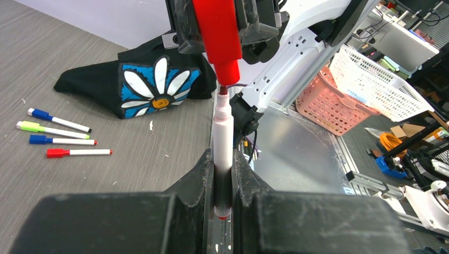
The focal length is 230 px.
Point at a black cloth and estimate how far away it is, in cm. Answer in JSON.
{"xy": [96, 81], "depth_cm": 47.8}
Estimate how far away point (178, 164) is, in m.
0.51
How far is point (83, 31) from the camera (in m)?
0.67
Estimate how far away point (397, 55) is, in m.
0.95
